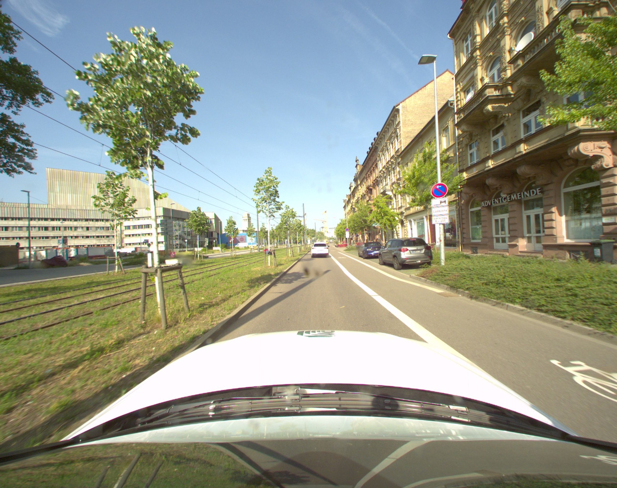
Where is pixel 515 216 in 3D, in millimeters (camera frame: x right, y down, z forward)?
(11641, -1452, 13272)

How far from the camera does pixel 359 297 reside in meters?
6.46

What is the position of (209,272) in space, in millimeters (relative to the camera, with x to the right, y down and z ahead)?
(-5898, 1704, 13127)

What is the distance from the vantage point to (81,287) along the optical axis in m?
10.3

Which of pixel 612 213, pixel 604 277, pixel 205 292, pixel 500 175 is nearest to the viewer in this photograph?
pixel 604 277

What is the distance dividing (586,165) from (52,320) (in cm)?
1890

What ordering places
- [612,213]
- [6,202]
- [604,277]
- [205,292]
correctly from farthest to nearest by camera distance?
[6,202]
[612,213]
[205,292]
[604,277]

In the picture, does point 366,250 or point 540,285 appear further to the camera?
point 366,250

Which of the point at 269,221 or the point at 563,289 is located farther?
the point at 269,221

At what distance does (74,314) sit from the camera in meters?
5.83

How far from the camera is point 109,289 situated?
371 inches

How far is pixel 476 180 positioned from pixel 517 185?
8.63 feet

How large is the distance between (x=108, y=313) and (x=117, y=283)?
6.75 m

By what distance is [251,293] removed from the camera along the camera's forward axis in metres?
6.72

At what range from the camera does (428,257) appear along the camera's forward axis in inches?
444

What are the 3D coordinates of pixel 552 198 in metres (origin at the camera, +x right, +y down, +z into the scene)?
(11.52, -2.12, 11.12)

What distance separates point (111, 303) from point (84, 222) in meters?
97.9

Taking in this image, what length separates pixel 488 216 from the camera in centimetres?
1548

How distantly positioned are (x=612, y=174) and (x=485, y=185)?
22.3 ft

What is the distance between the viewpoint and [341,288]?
303 inches

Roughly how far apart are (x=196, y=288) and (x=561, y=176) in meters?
16.7

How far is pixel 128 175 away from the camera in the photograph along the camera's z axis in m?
4.33
